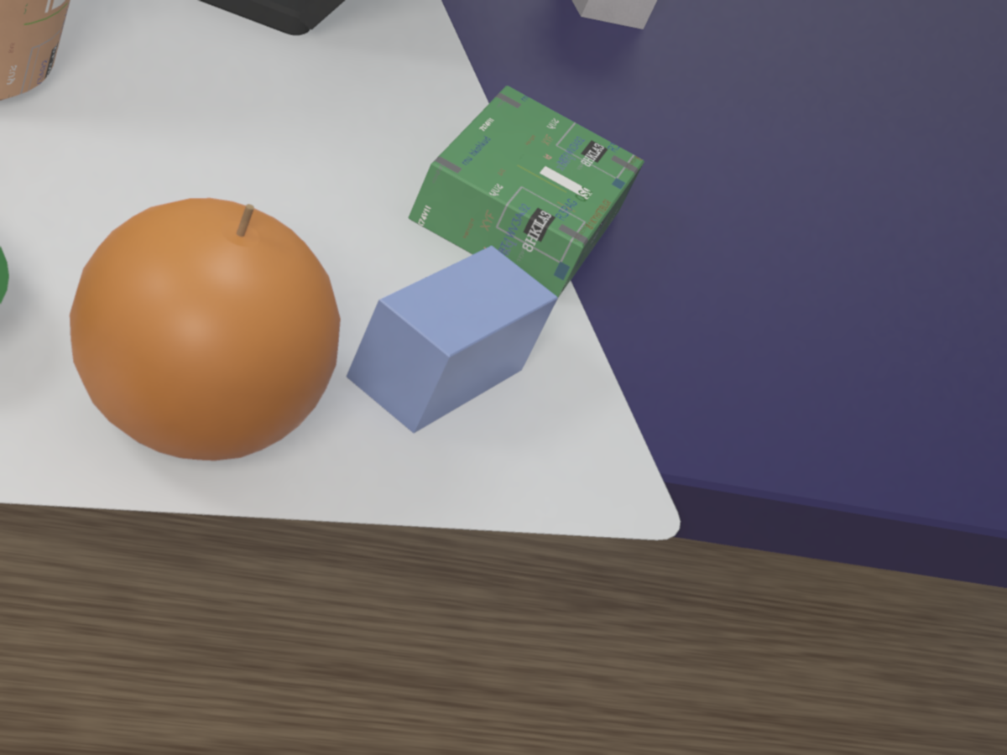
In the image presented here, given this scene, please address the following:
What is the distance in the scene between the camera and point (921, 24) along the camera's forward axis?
1055 mm

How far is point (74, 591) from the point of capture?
1414 millimetres

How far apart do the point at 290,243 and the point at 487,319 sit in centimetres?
9.5

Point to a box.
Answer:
[526,188]

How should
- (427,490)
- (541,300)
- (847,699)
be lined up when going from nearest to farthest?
(427,490) → (541,300) → (847,699)

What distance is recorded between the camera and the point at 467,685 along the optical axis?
1.496m

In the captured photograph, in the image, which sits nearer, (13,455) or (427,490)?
(13,455)

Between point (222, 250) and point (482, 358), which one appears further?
point (482, 358)

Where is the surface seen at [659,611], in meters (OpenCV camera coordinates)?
(0.145, 0.219, 1.657)

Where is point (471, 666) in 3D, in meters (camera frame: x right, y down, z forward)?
(-0.028, 0.247, 1.515)

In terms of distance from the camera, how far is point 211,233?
51.1 centimetres

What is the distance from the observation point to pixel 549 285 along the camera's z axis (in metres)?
0.684

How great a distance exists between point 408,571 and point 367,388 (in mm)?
988

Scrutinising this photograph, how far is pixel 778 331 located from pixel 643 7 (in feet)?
0.779

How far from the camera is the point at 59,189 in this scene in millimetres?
623

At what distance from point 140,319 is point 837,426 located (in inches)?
12.08

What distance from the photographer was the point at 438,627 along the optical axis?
5.034ft

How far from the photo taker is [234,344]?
49.9 cm
